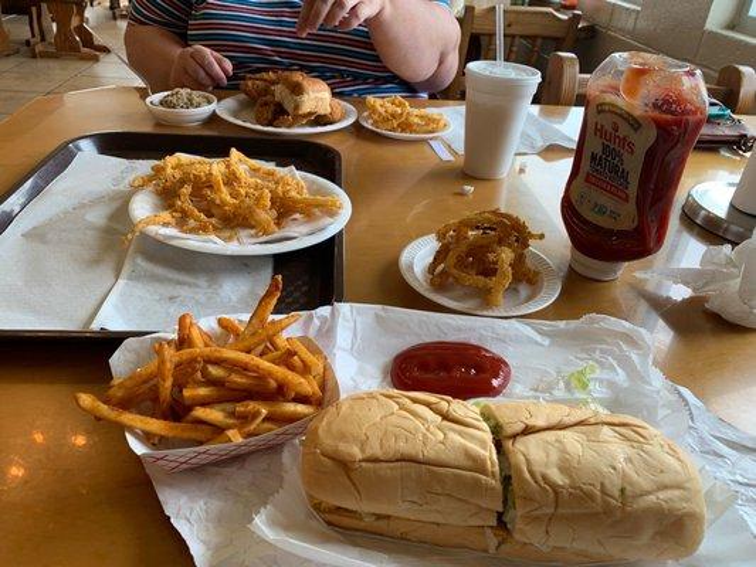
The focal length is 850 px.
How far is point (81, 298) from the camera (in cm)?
74.9
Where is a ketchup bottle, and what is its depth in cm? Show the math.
Pixel: (630, 160)
Endpoints: (593, 277), (661, 55)
Span in the image = √((661 - 593)² + (277 - 55)²) = 232 px
Physical span ≈ 20.3 cm
Distance = focal length × physical span / span in the image = 850 × 20.3 / 232 = 74.4 cm
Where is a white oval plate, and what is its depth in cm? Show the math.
Pixel: (260, 245)
Endpoints: (132, 220), (348, 220)
Span in the image = 348 - 132 = 216 px
Physical span ≈ 21.1 cm
Distance = focal length × physical span / span in the image = 850 × 21.1 / 216 = 83.0 cm
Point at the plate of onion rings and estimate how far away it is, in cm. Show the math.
Pixel: (482, 267)
Endpoints: (400, 255), (559, 278)
Span in the image = √((559 - 400)² + (278 - 255)²) = 161 px
Physical span ≈ 14.8 cm
Distance = focal length × physical span / span in the image = 850 × 14.8 / 161 = 78.1 cm
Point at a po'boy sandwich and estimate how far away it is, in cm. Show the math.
Pixel: (504, 478)
Endpoints: (302, 452), (702, 503)
Span in the image = √((702 - 302)² + (503 - 452)²) = 403 px
Physical span ≈ 26.4 cm
Distance = focal length × physical span / span in the image = 850 × 26.4 / 403 = 55.7 cm
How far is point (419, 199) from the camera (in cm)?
98.2
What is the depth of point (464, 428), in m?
0.58
